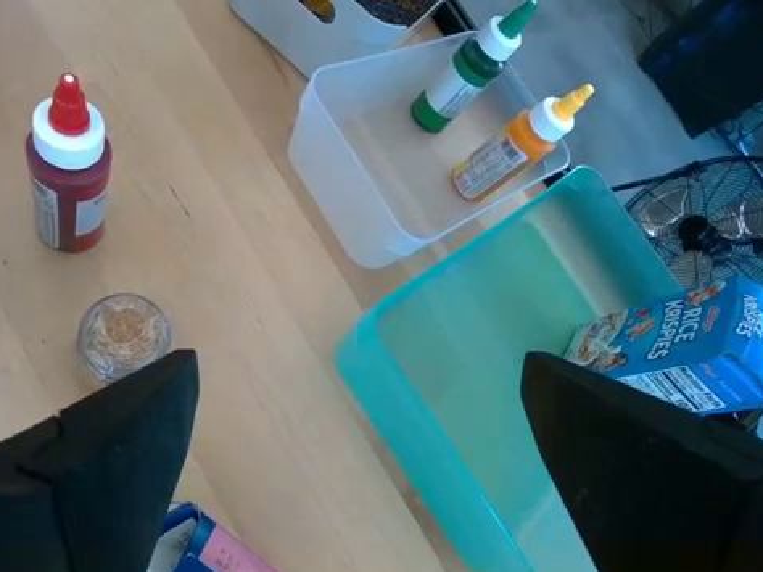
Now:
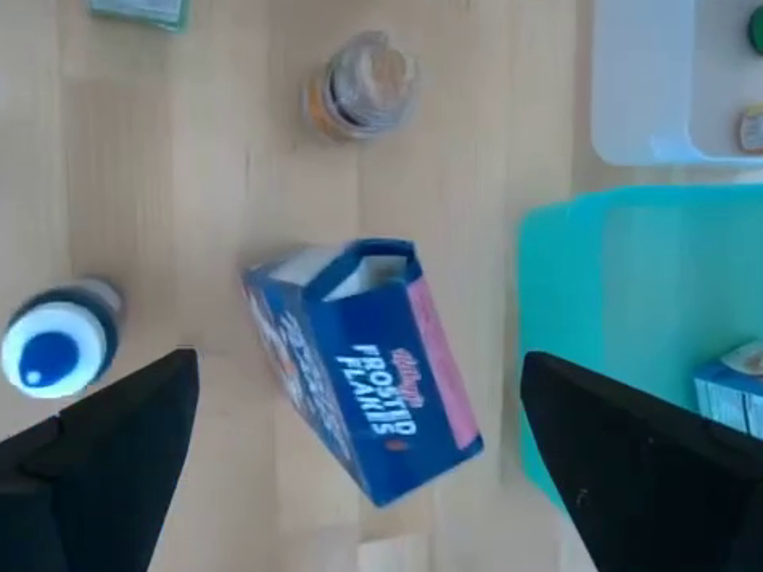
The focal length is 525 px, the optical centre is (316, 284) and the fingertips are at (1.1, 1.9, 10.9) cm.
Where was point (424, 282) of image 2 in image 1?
[219, 529]
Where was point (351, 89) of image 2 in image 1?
[104, 361]
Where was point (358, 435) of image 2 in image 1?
out of view
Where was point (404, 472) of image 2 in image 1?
out of view
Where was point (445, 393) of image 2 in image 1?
out of view
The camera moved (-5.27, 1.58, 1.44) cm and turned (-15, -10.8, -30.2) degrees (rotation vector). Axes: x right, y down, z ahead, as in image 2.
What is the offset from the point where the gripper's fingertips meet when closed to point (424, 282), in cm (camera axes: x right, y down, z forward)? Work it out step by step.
Match in image 1: (219, 529)
Lens distortion: small
Without the rotation = (219, 529) rotated by (15, 10.8, 30.2) degrees = (253, 329)
Shift in x = 253 − 424 = -171 px
Pixels from centre = 253 − 316 = -63 px
Depth = (focal length × move right − pixels from centre × move ahead) ÷ shift = (525 × (-5.27) − (-63) × 1.44) ÷ (-171) = (-2766.75 − (-90.72)) ÷ (-171) = -2676.03 ÷ (-171) = 15.6 cm
Right of the camera = (x − centre x) × depth ÷ focal length = (424 − 316) × 15.6 ÷ 525 = 3.2 cm
Down from the camera = (y − centre y) × depth ÷ focal length = (282 − 284) × 15.6 ÷ 525 = -0.1 cm
Offset = (right, down, depth) − fingertips = (3.2, -0.1, 15.6) − (1.1, 1.9, 10.9) = (2.1, -2.0, 4.7) cm
Between the fingers? no
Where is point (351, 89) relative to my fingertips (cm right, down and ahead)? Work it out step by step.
Match in image 1: (104, 361)
Lens distortion: small
Without the rotation = (104, 361) rotated by (15, 10.8, 30.2) degrees = (231, 140)
Shift in x = 231 − 351 = -120 px
Pixels from centre = 231 − 316 = -85 px
Depth = (focal length × move right − pixels from centre × move ahead) ÷ shift = (525 × (-5.27) − (-85) × 1.44) ÷ (-120) = (-2766.75 − (-122.4)) ÷ (-120) = -2644.35 ÷ (-120) = 22.0 cm
Right of the camera = (x − centre x) × depth ÷ focal length = (351 − 316) × 22.0 ÷ 525 = 1.5 cm
Down from the camera = (y − centre y) × depth ÷ focal length = (89 − 284) × 22.0 ÷ 525 = -8.2 cm
Offset = (right, down, depth) − fingertips = (1.5, -8.2, 22.0) − (1.1, 1.9, 10.9) = (0.4, -10.1, 11.1) cm
Between the fingers? no
